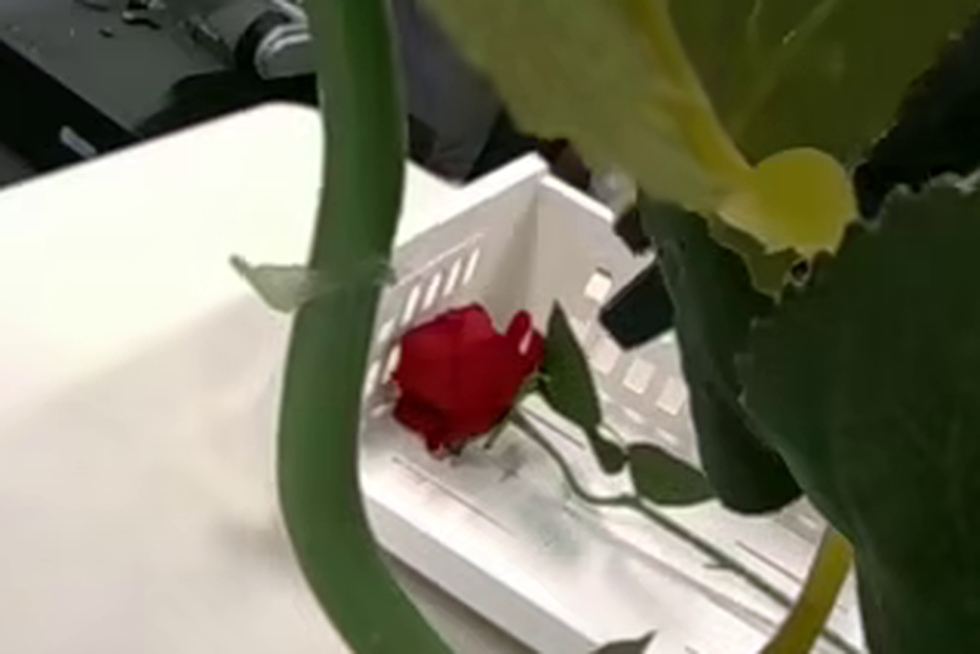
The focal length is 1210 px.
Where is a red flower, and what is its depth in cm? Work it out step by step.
Location: (450, 382)
Edges: (394, 412), (535, 331)
Size in pixels = √((535 − 394)² + (412 − 331)²) = 163 px
Physical size ≈ 8.8 cm
Depth = focal length × physical size ÷ size in pixels = 1210 × 8.8 ÷ 163 = 65.3 cm
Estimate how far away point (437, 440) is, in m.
0.646
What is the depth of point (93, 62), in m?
2.202
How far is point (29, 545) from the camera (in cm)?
49.7
